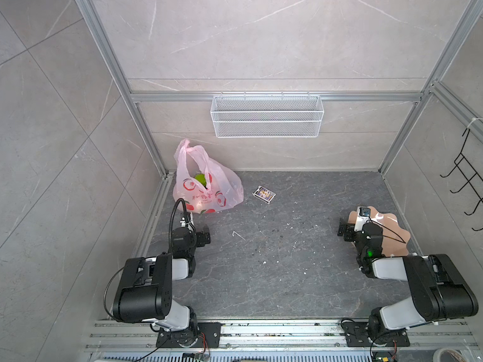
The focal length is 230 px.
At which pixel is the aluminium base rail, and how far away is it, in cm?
(215, 339), 73.9 cm
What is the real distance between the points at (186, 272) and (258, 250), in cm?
33.9
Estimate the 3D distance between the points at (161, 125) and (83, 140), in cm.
37.9
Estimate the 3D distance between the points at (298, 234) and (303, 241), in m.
0.035
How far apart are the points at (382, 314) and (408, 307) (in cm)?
12.8
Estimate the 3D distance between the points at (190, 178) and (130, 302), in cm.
55.3
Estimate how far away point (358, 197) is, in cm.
112.7
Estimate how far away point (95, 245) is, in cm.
77.4
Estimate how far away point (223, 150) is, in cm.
116.4
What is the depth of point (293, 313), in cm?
79.6
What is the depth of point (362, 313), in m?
0.801
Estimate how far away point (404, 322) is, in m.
0.564
